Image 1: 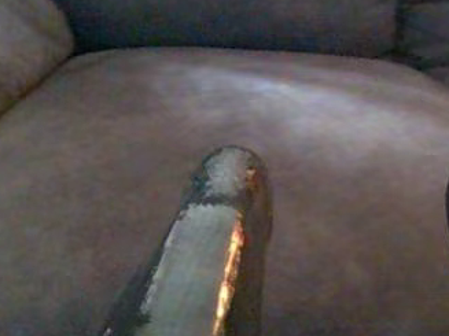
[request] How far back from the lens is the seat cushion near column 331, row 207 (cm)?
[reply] 37.5 cm
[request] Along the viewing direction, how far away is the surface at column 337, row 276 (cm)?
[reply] 34.3 cm
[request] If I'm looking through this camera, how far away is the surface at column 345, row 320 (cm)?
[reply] 33.3 cm
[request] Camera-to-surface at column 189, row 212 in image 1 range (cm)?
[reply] 7.3 cm
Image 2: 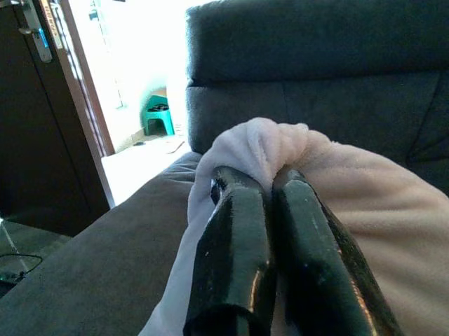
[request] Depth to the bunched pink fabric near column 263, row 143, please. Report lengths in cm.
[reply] 9.5 cm
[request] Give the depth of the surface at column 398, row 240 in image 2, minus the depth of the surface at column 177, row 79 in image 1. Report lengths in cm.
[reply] -45.0 cm
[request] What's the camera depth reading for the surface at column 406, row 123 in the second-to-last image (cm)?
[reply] 47.3 cm
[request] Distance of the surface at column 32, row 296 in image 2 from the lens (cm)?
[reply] 34.7 cm
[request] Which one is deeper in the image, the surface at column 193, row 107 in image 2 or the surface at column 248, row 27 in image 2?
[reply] The surface at column 193, row 107 in image 2
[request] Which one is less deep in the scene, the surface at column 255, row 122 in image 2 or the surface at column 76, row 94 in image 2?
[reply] The surface at column 255, row 122 in image 2
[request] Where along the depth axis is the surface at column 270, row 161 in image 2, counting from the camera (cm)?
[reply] 9.0 cm
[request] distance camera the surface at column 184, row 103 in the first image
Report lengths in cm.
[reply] 48.8 cm
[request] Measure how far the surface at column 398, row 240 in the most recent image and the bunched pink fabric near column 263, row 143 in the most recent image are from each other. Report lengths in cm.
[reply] 5.6 cm
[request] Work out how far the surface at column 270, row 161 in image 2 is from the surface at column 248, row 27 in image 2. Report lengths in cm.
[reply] 62.5 cm
